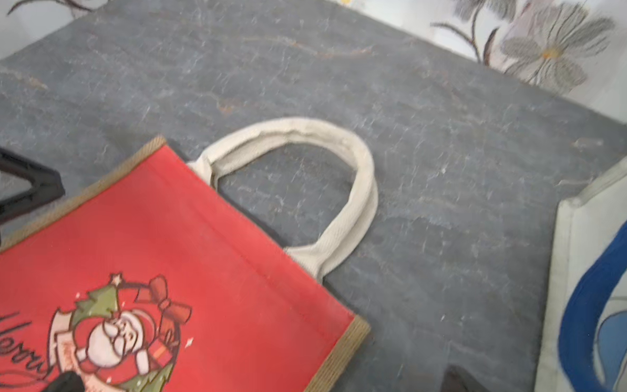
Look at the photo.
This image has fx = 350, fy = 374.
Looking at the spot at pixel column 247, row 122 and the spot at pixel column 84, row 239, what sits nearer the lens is the spot at pixel column 84, row 239.
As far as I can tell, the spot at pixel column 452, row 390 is 9.7 centimetres from the camera.
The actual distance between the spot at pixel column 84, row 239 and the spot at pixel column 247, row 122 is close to 20.6 centimetres.
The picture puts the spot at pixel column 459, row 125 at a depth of 44.5 centimetres.
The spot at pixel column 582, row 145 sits 45.2 centimetres from the camera.
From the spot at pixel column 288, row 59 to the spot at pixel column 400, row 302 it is 32.1 centimetres.
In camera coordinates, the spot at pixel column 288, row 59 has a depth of 47.7 centimetres.
